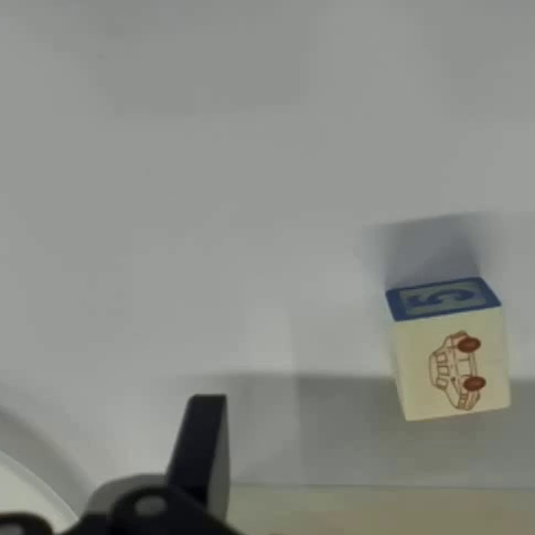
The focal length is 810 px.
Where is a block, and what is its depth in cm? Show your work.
Location: (450, 325)
Opposite edges: (442, 281), (456, 415)
Apparent span = √((456 − 442)² + (415 − 281)²) = 135 px
Real span ≈ 4.0 cm
Depth = focal length × real span / apparent span = 810 × 4.0 / 135 = 24.0 cm
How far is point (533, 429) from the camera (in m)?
0.260
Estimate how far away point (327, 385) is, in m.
0.255
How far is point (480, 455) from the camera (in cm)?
26.3
